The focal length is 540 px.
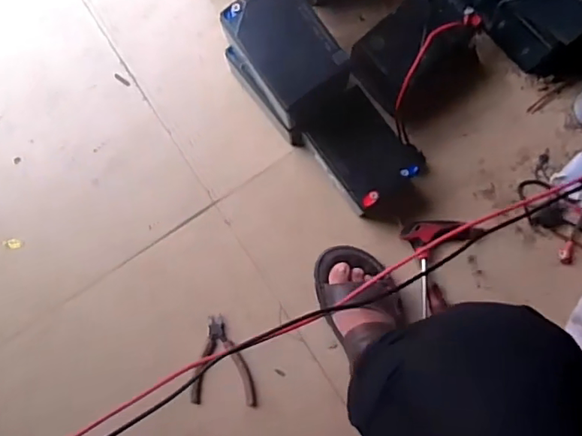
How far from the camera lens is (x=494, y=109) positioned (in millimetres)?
874

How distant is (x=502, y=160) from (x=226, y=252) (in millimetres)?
451

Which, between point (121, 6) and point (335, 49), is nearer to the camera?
point (335, 49)

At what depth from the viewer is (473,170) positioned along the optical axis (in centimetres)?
86.9

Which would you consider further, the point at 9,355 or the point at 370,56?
the point at 9,355

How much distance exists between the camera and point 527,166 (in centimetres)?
86.6

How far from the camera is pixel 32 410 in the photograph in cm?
85.4

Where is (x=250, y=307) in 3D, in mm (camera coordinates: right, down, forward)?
(-66, 145, 853)

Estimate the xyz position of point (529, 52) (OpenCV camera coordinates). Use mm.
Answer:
(344, -235, 839)

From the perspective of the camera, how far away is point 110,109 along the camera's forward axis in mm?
884

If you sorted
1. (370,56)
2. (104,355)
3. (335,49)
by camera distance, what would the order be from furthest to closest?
(104,355) > (370,56) > (335,49)

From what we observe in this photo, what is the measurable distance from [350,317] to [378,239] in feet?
0.501

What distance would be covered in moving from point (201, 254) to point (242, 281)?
81 mm

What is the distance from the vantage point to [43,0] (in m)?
0.908

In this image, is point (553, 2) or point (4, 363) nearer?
point (553, 2)

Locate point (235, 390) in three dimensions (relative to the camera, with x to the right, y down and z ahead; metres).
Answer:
(-0.089, 0.276, 0.834)

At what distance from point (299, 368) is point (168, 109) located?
1.534 feet

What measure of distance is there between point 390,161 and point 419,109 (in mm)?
98

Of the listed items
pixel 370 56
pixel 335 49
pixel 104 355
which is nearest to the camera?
pixel 335 49

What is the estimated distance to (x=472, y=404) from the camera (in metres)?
0.346

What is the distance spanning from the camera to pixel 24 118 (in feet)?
2.906

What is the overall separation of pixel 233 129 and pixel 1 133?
1.270 ft

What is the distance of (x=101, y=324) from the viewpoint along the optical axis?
0.874 m
